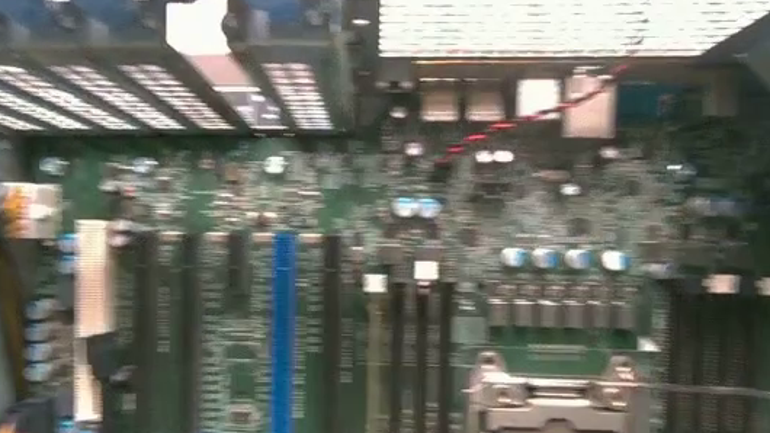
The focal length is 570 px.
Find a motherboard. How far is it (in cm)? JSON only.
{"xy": [475, 298], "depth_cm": 24.4}
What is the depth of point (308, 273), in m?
0.248
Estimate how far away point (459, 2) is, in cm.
16.2
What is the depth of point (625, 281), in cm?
24.0
